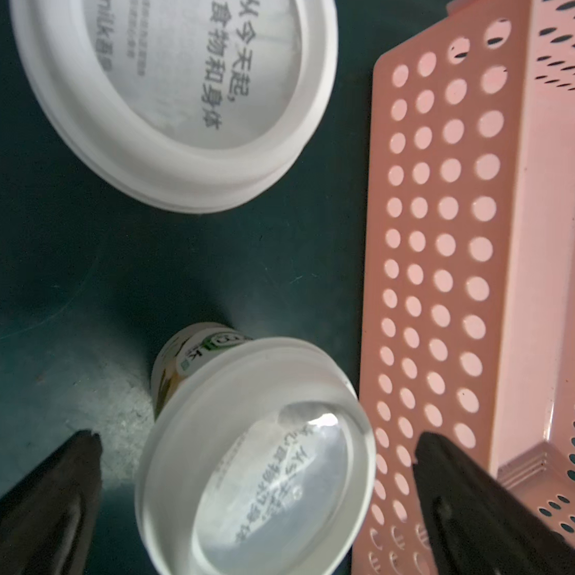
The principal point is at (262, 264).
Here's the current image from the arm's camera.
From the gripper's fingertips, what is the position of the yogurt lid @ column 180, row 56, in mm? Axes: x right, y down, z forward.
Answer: (-18, -94, -16)
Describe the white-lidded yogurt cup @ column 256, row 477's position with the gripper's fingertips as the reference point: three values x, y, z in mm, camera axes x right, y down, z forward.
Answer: (-1, 2, -6)
